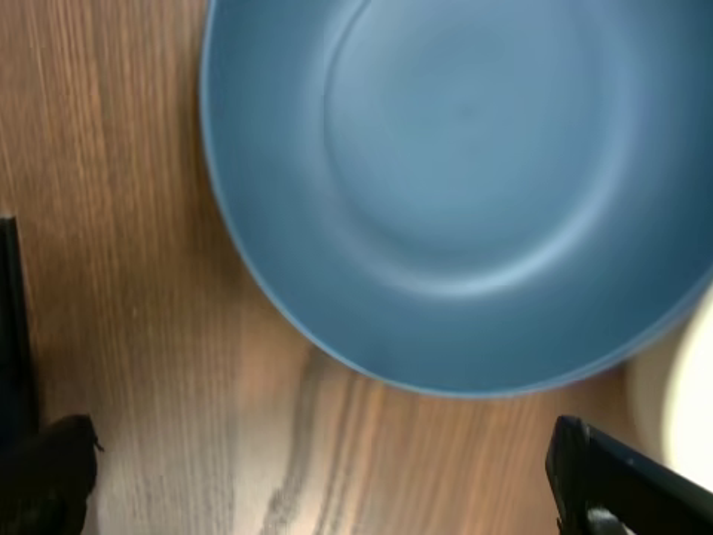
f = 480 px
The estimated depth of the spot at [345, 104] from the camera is 7.3 inches.
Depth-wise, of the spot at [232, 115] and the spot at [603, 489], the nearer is the spot at [603, 489].
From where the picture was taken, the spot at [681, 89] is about 7.8 inches away.
